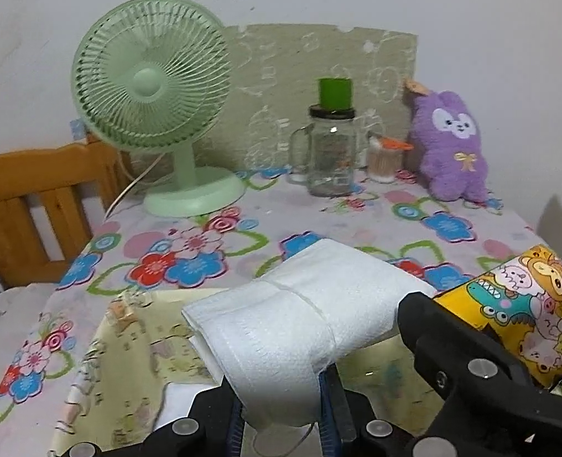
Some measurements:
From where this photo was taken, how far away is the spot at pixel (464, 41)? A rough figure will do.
534 millimeters, roughly.

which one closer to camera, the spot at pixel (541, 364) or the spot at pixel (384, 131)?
That's the spot at pixel (541, 364).

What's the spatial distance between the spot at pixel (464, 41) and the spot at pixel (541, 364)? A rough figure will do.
Close to 681 millimeters.

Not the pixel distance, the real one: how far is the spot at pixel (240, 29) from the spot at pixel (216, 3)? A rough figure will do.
I'd say 70 millimeters.

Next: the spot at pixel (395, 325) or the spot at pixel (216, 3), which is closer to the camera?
That would be the spot at pixel (395, 325).

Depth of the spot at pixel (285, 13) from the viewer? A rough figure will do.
521 millimeters or so.

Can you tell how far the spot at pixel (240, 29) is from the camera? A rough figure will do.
I'd estimate 533 millimeters.

